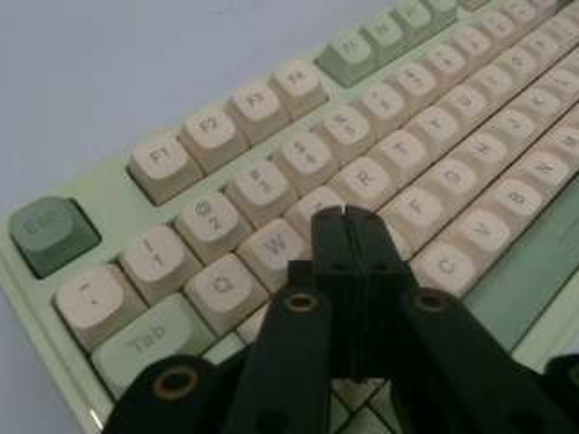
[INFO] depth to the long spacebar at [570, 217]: 0.125 m
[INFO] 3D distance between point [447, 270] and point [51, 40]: 0.229 m
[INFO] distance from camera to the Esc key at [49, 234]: 0.109 m
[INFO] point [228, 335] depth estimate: 0.107 m
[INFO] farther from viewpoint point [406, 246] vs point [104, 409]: point [406, 246]
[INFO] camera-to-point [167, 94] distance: 0.191 m
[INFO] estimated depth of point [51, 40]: 0.212 m
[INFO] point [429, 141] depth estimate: 0.141 m
